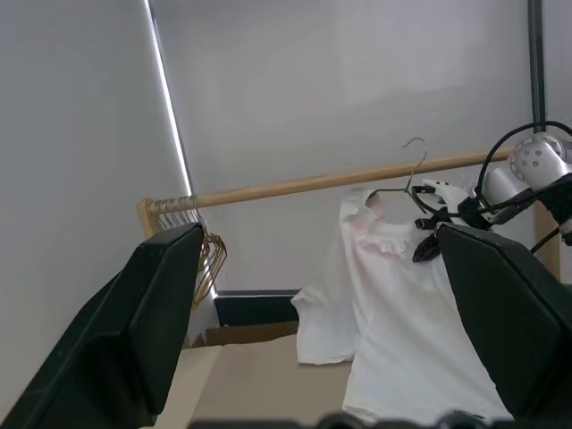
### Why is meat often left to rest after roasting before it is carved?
Resting lets the juices settle back through the meat, so less is lost when it is carved.

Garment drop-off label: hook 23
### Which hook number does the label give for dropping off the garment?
The label gives hook 23.

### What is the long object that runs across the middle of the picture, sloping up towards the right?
It is a wooden rod that things can be hung from.

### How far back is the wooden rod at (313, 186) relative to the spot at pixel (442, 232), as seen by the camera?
Close to 24.8 inches.

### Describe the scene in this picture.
A pale garment is on a hanger near a wooden rail, with a silver and black robotic arm reaching in from the right. More hangers are bunched together at the left end of the rail, and two dark gripper fingers frame the view in front of pale walls.

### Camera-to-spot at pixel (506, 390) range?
It's 2.9 inches away.

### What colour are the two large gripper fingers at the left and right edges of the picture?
The two large gripper fingers are black.

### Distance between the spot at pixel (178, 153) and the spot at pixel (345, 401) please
They're about 50.3 inches apart.

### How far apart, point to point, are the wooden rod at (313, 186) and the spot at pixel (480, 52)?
Around 27.4 inches, point to point.

